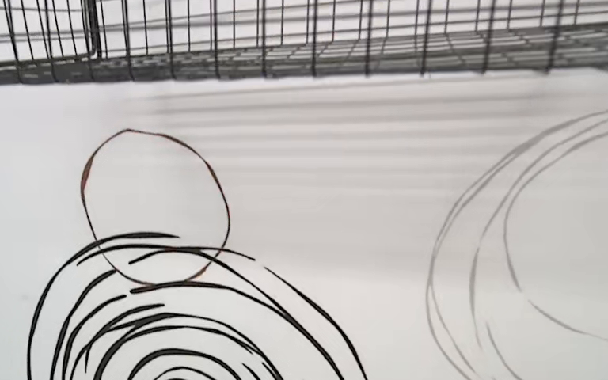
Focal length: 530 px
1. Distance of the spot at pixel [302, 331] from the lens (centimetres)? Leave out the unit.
38.5
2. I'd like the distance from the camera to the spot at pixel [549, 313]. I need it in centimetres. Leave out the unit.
35.0
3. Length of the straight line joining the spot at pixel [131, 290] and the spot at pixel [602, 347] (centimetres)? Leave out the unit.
31.9
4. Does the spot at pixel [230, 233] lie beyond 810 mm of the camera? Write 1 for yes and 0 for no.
0
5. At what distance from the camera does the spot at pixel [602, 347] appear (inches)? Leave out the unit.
13.7
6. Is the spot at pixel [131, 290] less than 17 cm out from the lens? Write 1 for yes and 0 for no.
0
